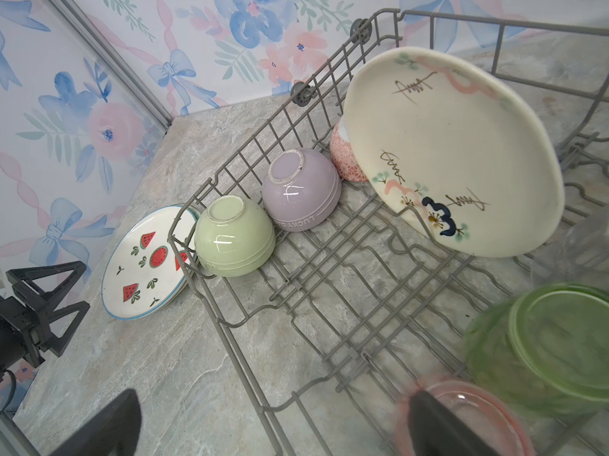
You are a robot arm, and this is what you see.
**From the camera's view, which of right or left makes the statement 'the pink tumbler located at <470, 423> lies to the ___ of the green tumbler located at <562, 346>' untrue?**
right

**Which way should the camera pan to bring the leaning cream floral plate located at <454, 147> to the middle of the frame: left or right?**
right

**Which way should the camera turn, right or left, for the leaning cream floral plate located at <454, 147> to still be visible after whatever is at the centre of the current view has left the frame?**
right

